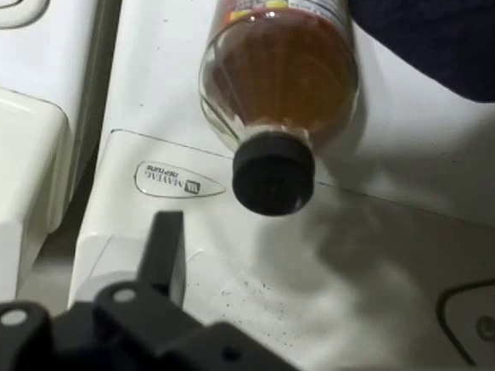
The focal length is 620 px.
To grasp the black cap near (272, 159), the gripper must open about 29 millimetres.
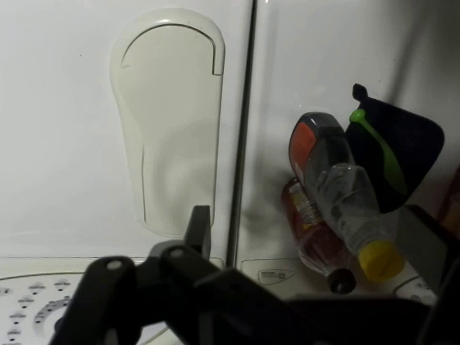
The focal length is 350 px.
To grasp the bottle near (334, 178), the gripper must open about 63 millimetres.
